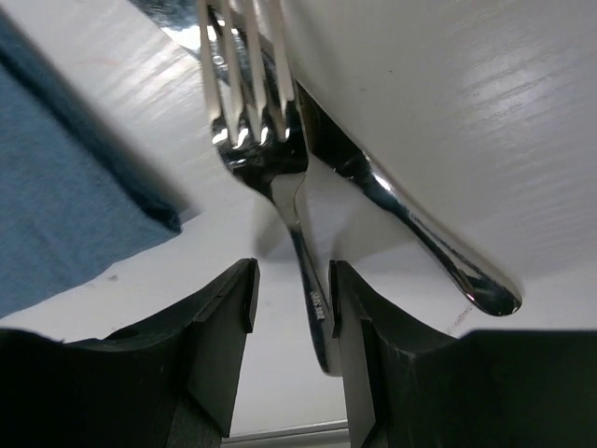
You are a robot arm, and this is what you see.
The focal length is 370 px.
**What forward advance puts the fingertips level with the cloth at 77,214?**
0.012 m

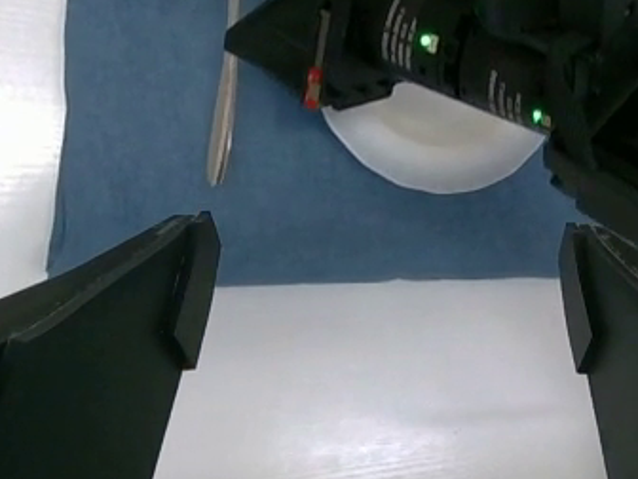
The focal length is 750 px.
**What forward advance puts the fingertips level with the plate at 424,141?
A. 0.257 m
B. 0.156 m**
A

